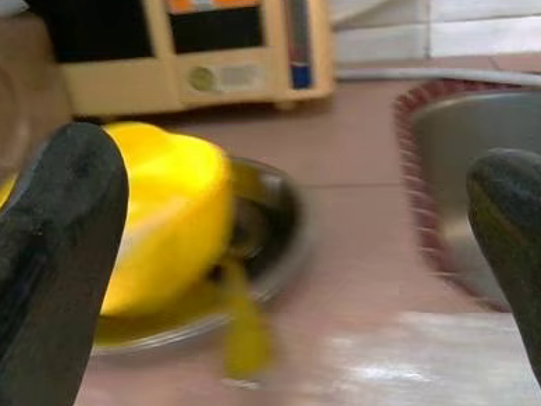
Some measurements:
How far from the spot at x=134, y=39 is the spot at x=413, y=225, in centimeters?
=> around 25.0 cm
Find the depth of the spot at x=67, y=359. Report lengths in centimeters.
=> around 7.7 cm
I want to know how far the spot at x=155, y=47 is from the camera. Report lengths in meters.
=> around 0.416 m
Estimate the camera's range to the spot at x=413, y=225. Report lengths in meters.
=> around 0.308 m
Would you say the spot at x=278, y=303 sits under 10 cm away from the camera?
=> no
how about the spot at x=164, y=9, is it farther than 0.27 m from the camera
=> yes
